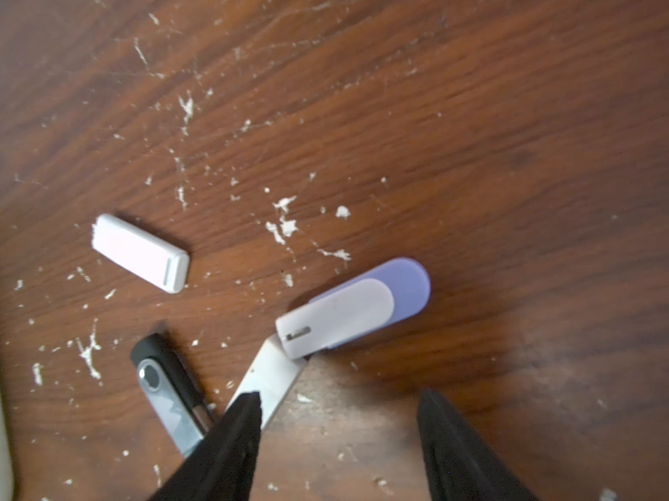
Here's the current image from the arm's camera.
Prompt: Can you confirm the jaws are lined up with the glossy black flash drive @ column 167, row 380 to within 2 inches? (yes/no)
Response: No

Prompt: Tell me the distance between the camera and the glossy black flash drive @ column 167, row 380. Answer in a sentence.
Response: From where the picture was taken, the glossy black flash drive @ column 167, row 380 is about 5.4 inches away.

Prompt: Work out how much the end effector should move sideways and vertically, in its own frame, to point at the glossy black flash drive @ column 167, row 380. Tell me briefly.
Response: You'd move 3.1 inches left and 1.0 inches down.

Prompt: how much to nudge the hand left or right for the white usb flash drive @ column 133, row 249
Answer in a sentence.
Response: The left/right displacement of the white usb flash drive @ column 133, row 249 relative to the tool tip is 4.1 inches left.

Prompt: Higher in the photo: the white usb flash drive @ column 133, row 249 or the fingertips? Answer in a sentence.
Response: The white usb flash drive @ column 133, row 249 is higher in the photo.

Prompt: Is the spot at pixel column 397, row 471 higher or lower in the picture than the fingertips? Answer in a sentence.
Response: The spot at pixel column 397, row 471 is lower in the picture.

